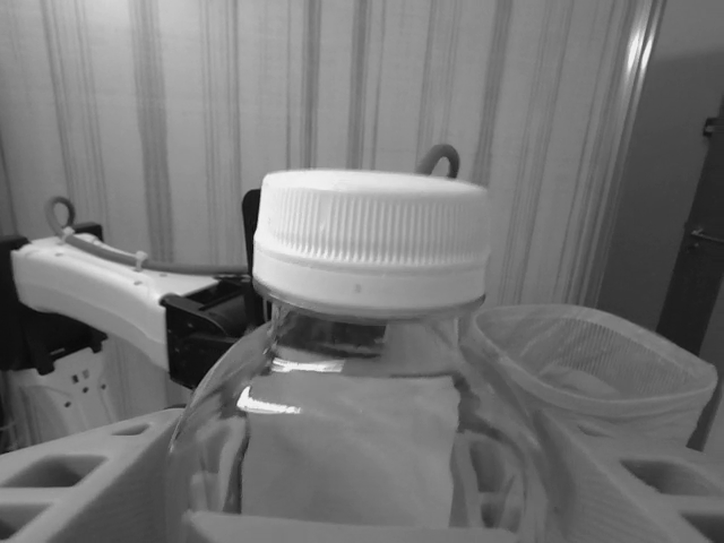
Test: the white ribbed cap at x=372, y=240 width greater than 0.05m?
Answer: no
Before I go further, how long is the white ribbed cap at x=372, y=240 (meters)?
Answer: Roughly 0.048m.
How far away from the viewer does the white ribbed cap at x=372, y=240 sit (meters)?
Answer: Around 0.081m.
